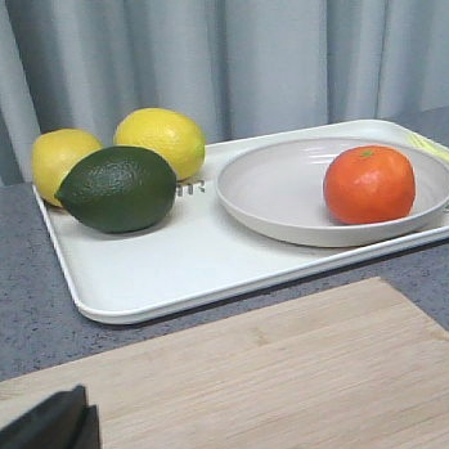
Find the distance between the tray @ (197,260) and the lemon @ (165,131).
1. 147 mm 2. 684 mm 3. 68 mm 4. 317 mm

1.

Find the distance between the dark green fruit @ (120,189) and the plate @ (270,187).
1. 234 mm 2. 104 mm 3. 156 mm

3.

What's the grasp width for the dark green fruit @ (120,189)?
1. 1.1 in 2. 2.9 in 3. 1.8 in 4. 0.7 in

2.

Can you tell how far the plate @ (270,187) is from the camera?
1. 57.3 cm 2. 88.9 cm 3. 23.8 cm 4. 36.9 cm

1.

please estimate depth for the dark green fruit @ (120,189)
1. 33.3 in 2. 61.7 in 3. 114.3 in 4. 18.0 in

4.

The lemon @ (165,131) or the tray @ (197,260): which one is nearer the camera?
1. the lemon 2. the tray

2.

